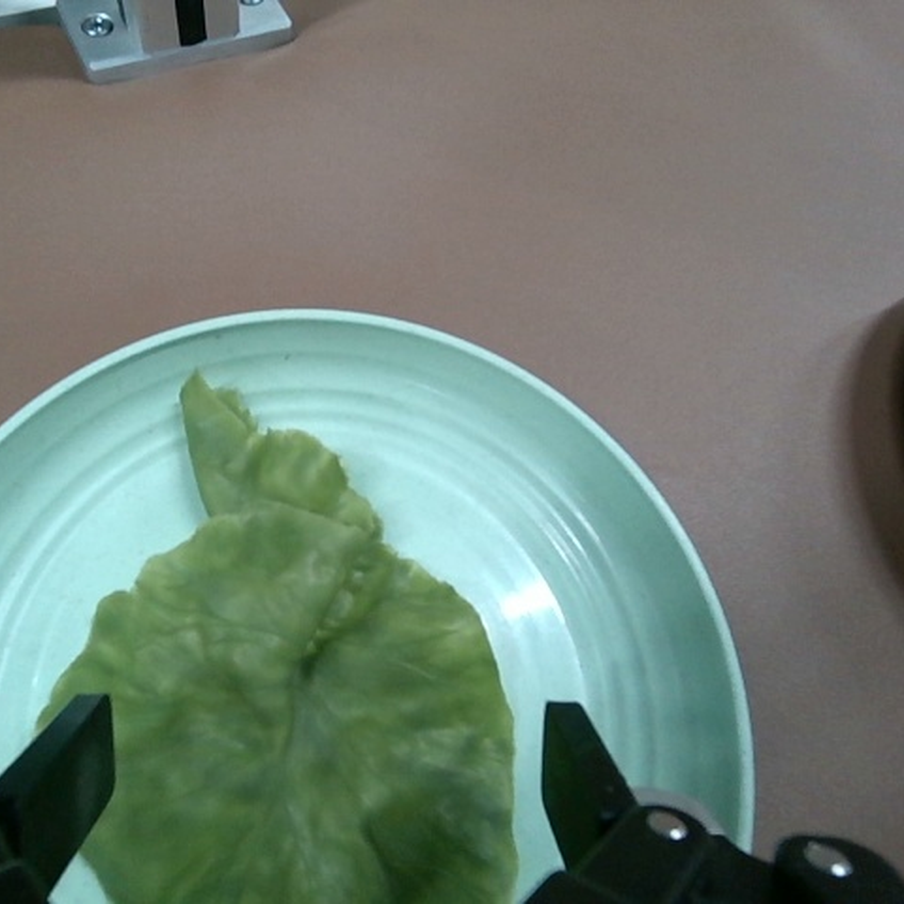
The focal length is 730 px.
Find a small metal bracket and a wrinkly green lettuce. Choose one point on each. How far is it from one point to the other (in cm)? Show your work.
Small metal bracket: at (125, 38), depth ≈ 26.4 cm
Wrinkly green lettuce: at (313, 716), depth ≈ 17.0 cm
Difference across the image ≈ 22.7 cm
Depth difference = 26.4 − 17.0 = 9.4 cm
Straight-line distance = √(difference across the image² + depth difference²) = √(22.7² + 9.4²) = 24.6 cm
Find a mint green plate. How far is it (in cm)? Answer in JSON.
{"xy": [496, 484], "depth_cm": 20.0}
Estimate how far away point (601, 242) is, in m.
0.26
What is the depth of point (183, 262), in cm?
23.5
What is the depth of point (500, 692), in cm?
17.6
